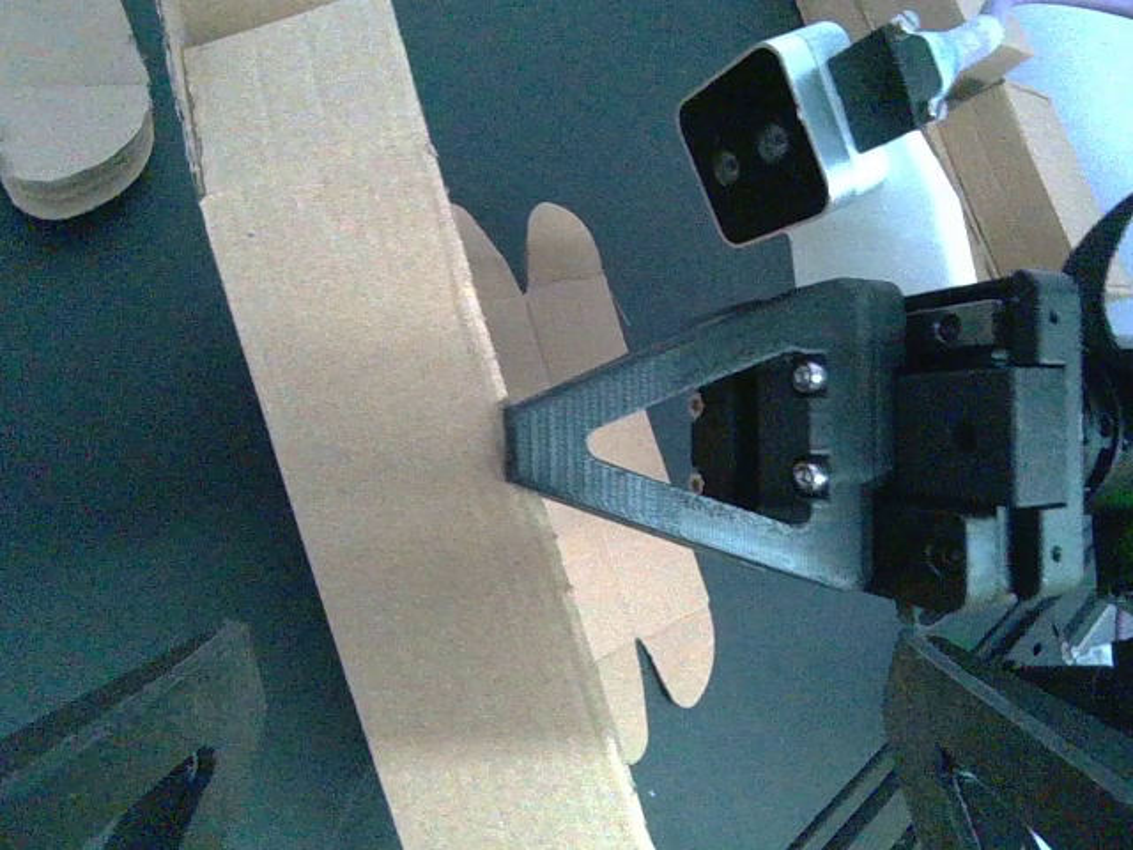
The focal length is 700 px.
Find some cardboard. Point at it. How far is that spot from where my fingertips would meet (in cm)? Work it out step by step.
Where the fingertips would meet: pixel (573, 670), depth: about 9.6 cm
Cardboard: pixel (434, 556), depth: about 13.8 cm
Ahead = object depth - fingertip depth = 13.8 - 9.6 = 4.2 cm
Right of the fingertips: about -2.7 cm
Down from the fingertips: about -0.8 cm
Straight-line distance = sqrt(ahead^2 + right^2 + down^2) = sqrt(4.2^2 + (-2.7)^2 + (-0.8)^2) = 5.1 cm
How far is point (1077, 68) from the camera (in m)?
0.579
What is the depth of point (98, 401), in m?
0.240
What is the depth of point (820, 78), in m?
0.154
